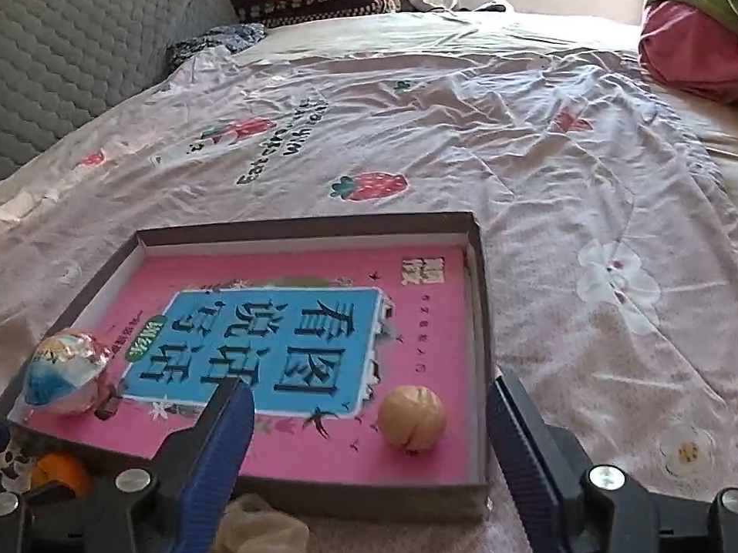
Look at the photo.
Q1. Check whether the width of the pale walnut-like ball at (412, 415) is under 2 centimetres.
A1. No.

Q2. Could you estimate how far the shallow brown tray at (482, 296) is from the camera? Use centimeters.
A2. 28.2 centimetres.

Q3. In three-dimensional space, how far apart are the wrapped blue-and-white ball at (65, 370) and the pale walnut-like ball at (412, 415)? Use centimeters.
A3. 20.6 centimetres.

